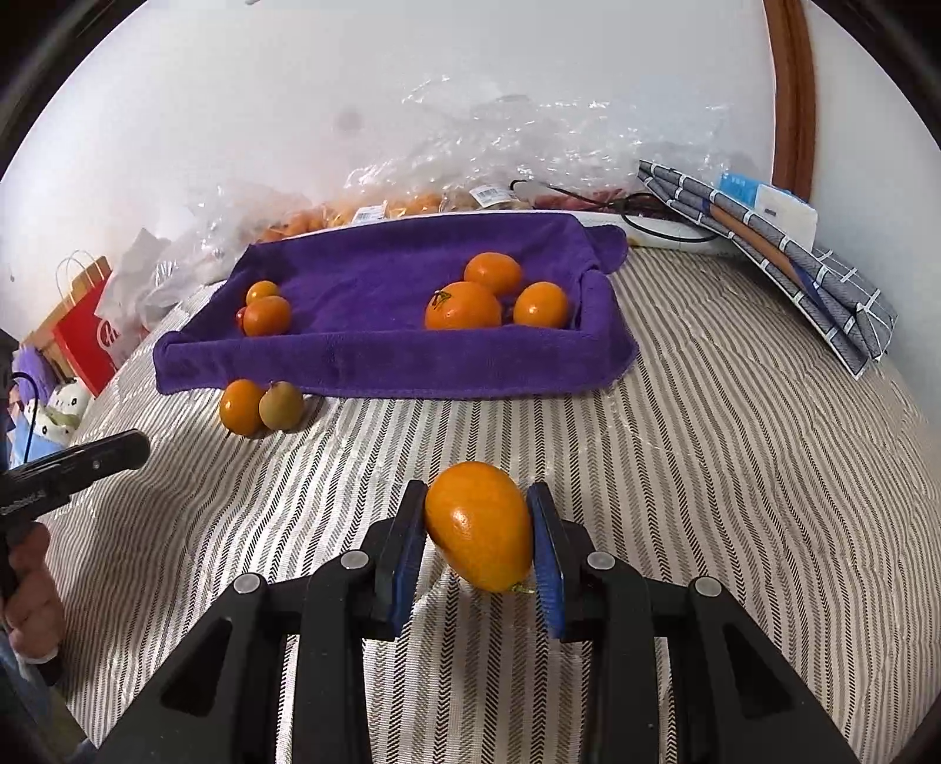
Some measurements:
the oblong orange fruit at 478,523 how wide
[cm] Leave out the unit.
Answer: 2.8
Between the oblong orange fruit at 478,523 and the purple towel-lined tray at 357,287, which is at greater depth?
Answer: purple towel-lined tray
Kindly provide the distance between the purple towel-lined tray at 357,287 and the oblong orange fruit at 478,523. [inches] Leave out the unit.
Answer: 10.3
